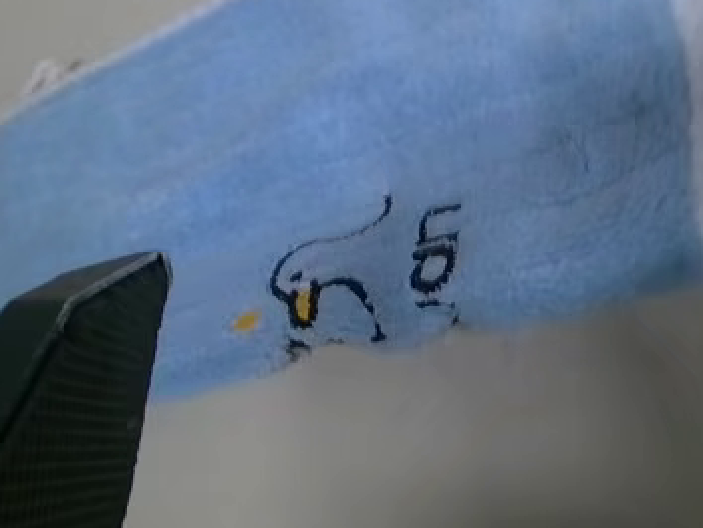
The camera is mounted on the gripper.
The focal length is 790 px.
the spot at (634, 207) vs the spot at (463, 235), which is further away the spot at (463, 235)
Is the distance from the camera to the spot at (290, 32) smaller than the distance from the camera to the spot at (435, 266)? no
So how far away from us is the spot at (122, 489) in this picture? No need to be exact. 0.08 meters
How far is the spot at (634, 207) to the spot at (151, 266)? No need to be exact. 0.07 meters
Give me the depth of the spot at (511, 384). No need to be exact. 0.13 meters
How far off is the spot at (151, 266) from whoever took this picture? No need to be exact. 0.10 meters
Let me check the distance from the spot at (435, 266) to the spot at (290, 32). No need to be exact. 0.08 meters
